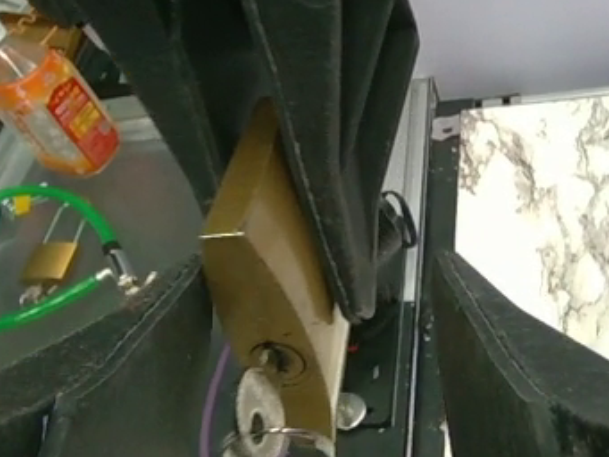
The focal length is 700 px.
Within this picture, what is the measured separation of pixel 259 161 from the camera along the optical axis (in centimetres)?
14.3

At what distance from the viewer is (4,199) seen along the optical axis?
83.2 cm

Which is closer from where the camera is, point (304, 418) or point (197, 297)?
point (197, 297)

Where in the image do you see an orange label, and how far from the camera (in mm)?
(41, 109), 749 mm

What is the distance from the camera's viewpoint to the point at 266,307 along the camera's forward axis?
0.141m

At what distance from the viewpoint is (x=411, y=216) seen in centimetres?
62.2

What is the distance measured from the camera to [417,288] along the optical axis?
0.614 m

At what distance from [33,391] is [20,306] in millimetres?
712

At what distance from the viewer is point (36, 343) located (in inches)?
28.10

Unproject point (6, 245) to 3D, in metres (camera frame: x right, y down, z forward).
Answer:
(-0.335, 0.018, 0.813)

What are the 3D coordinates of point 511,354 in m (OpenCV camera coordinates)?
(0.026, 0.016, 0.087)

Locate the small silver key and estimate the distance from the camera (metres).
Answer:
[259,423], 0.152 metres

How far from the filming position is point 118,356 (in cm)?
9.4

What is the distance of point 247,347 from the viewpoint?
0.148m

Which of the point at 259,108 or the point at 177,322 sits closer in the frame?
the point at 177,322

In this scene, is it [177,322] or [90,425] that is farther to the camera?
[177,322]

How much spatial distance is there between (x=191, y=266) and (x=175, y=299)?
0.017 meters

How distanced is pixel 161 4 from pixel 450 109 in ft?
2.106

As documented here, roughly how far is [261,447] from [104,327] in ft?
0.200
